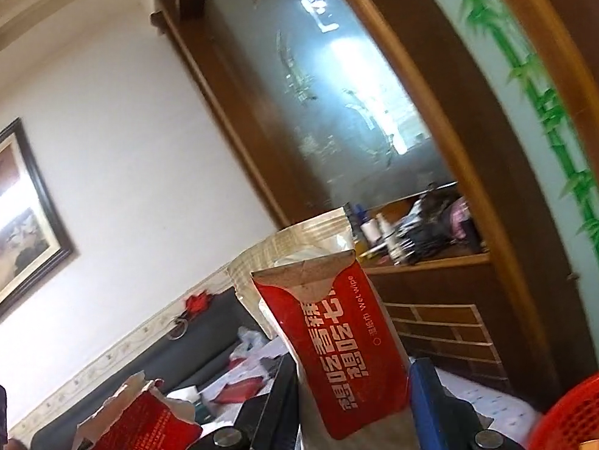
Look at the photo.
For the red wet-wipe packet, the width is 1.3 in.
The real-world length of the red wet-wipe packet comes to approximately 2.4 in.
The scene depth at the red wet-wipe packet is 4.7 in.
